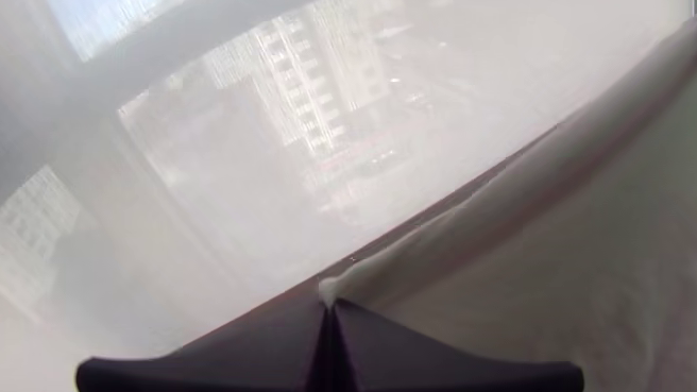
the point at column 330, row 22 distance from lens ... 11.2 inches
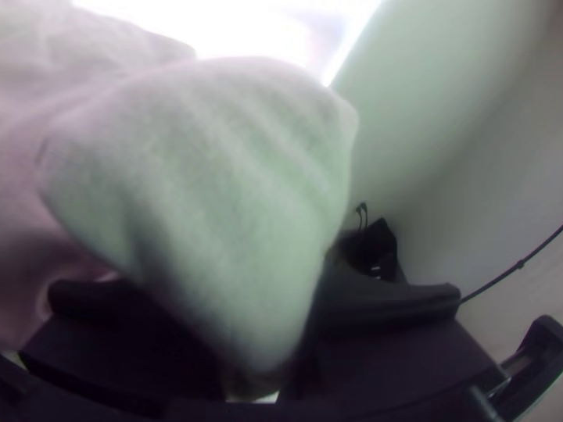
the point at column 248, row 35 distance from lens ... 18.9 inches
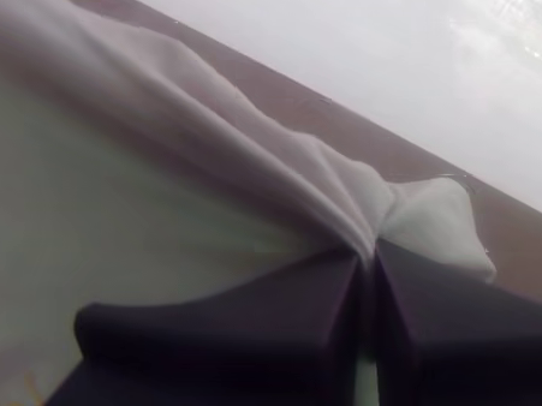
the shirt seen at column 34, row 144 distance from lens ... 7.2 inches
